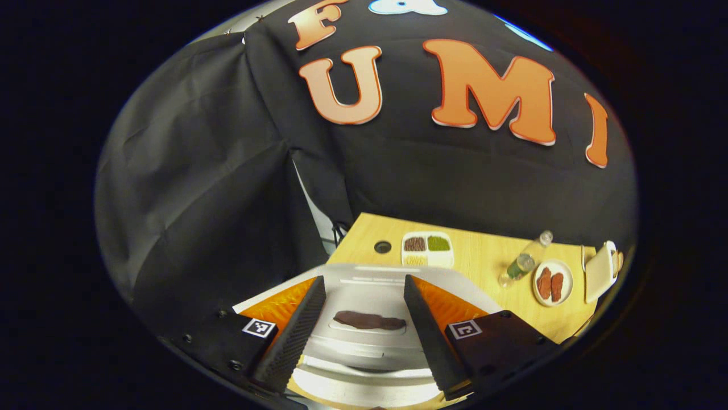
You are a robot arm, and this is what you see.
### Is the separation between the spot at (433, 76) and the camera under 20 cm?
no

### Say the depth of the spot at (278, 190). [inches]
30.2 in

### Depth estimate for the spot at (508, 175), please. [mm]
386 mm

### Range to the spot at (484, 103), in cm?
29.1 cm

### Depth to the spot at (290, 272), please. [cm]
94.8 cm

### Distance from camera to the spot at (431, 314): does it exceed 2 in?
yes

